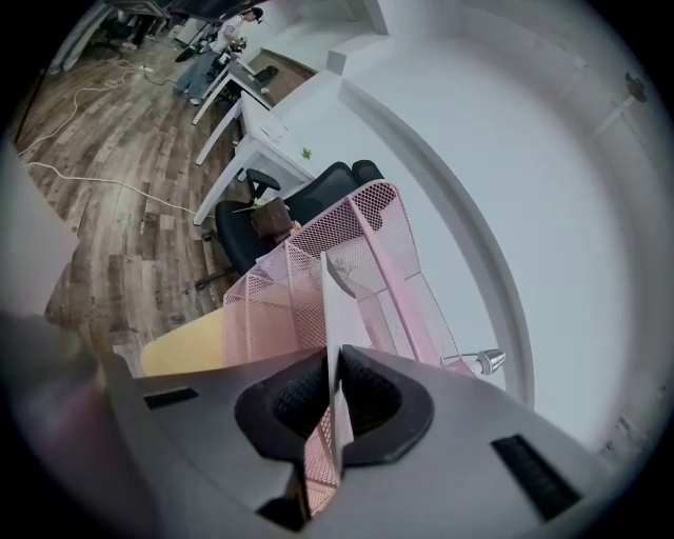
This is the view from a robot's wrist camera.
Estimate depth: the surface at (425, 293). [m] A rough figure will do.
0.34
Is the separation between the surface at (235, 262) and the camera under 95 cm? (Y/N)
Y.
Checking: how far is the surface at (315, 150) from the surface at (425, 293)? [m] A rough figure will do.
1.45
